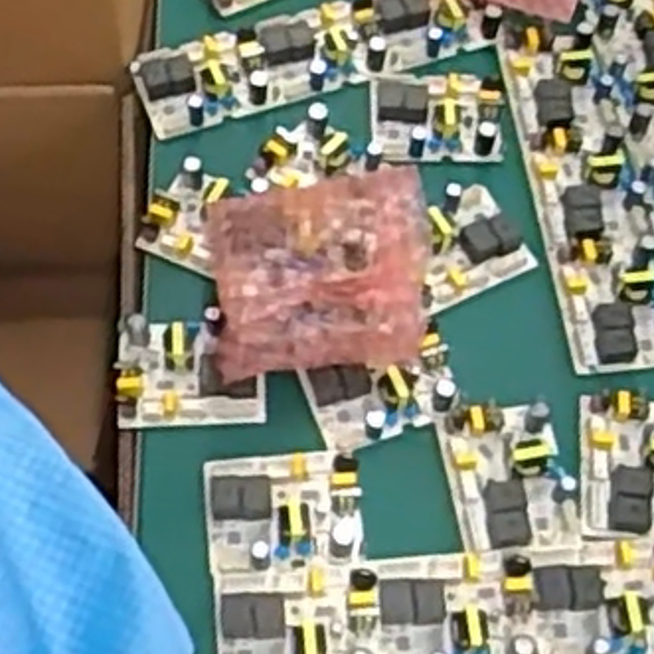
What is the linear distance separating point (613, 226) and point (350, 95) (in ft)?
0.609

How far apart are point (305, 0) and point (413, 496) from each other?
1.143ft

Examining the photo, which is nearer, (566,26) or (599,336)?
(599,336)

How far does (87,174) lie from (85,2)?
0.151 meters

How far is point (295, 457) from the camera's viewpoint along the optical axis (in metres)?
0.661

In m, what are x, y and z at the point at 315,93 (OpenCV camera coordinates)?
(-0.008, -0.150, 0.784)

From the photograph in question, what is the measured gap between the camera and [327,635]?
620 millimetres

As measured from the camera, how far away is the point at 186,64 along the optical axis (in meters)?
0.771

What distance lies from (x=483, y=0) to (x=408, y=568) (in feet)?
1.243

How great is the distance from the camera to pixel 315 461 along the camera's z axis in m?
0.660

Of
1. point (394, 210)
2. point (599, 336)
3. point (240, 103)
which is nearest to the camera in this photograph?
point (394, 210)

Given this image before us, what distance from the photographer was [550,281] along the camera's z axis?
28.46 inches

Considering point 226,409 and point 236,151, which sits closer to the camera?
point 226,409

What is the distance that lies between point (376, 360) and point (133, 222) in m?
0.175

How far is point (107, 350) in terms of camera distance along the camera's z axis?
39.78 inches

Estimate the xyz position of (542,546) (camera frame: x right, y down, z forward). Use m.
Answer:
(0.113, 0.115, 0.646)

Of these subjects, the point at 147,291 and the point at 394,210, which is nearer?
the point at 394,210

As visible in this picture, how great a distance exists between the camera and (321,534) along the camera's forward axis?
64.1 centimetres

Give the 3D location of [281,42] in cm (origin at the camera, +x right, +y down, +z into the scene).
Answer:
(-2.9, -18.4, 78.5)

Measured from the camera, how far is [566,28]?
0.788 m

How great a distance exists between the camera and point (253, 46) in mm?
782

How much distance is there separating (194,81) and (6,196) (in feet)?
0.677

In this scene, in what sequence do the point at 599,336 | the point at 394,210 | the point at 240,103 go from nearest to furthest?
the point at 394,210, the point at 599,336, the point at 240,103
